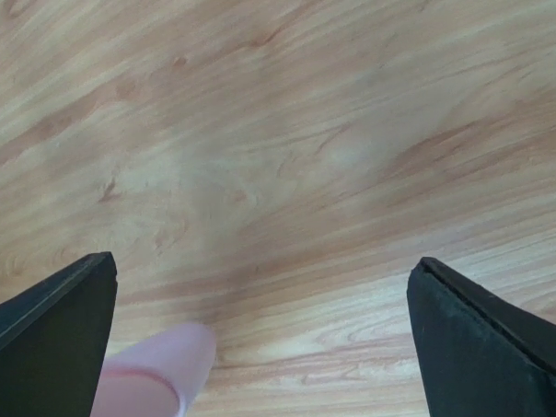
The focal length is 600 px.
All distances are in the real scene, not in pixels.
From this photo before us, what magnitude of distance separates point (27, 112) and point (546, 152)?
360 mm

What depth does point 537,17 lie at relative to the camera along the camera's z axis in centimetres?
26.0

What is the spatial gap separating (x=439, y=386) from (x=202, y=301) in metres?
0.279

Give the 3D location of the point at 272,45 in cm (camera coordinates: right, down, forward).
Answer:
(-0.4, -9.1, 32.8)

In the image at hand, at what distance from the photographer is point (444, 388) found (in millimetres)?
121

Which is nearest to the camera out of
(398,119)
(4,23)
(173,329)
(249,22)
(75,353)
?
(75,353)

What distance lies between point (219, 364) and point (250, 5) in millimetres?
227

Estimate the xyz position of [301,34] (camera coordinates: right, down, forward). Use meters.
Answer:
(0.012, -0.094, 0.318)

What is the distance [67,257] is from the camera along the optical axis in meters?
0.450

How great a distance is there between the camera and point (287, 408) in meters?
0.370

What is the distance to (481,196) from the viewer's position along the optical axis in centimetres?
28.6

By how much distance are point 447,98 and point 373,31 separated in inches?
2.01

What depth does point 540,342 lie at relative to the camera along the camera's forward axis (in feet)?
0.290

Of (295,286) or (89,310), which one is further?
(295,286)

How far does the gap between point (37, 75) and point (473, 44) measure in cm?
31.2

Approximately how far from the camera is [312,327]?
349 mm

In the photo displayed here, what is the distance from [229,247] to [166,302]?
0.234 feet

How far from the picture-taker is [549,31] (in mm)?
259

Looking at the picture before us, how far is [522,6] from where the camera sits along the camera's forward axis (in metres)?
0.262

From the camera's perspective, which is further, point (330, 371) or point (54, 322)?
point (330, 371)

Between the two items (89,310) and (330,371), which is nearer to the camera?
(89,310)

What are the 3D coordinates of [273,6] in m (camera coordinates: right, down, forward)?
(-0.003, -0.110, 0.323)

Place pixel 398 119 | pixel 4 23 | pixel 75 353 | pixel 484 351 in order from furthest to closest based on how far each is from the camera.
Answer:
pixel 4 23 → pixel 398 119 → pixel 75 353 → pixel 484 351
